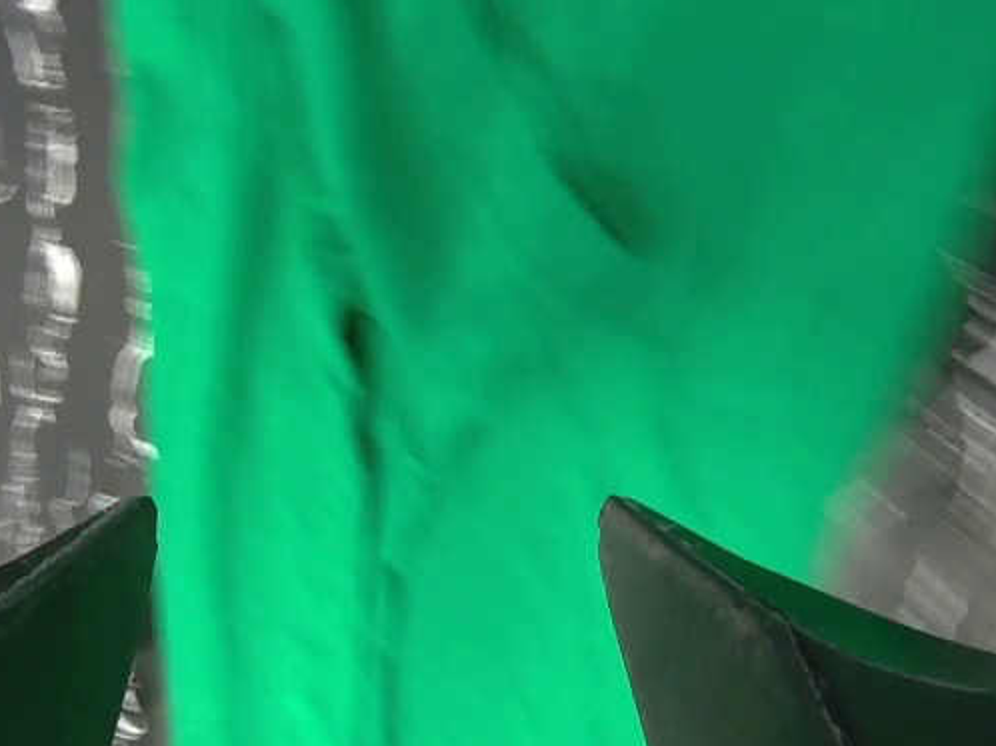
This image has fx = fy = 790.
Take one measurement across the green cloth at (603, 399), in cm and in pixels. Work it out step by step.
Physical size ≈ 23.7 cm
Opposite edges: (153, 399), (899, 399)
Size in the image = 899 - 153 = 746 px
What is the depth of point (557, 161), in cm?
19.5
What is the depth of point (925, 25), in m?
0.152
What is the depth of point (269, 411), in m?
0.271
